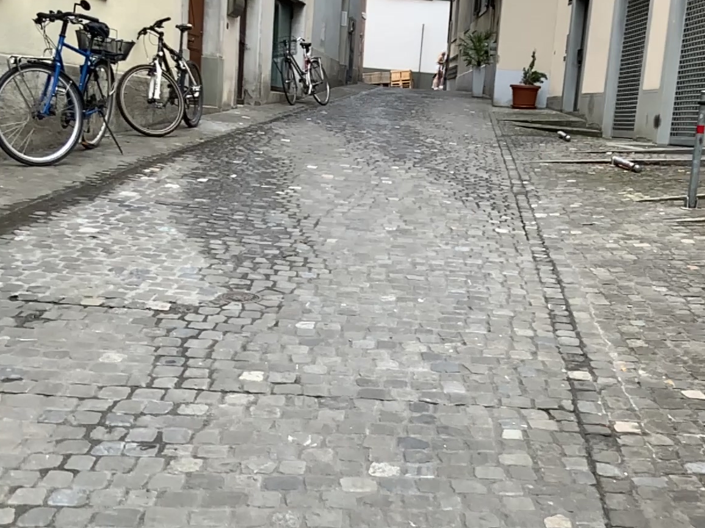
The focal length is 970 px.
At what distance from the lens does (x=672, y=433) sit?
3.15 m

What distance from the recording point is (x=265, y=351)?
3.73 meters

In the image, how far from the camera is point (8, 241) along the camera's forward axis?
5.07 meters

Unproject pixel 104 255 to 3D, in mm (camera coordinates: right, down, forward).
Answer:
(-1215, -39, 4926)

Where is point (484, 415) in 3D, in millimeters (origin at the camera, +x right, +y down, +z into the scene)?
(443, 509, 3230)

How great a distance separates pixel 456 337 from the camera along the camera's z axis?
13.1 ft

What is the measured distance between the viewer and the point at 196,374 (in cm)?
348

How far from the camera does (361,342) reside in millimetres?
3886

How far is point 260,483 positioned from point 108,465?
1.43 feet

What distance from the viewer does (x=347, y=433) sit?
3.05 meters

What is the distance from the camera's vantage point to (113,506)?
8.42ft

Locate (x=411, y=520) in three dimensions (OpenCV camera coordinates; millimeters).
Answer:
(154, 677, 2539)

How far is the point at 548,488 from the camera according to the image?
8.98ft
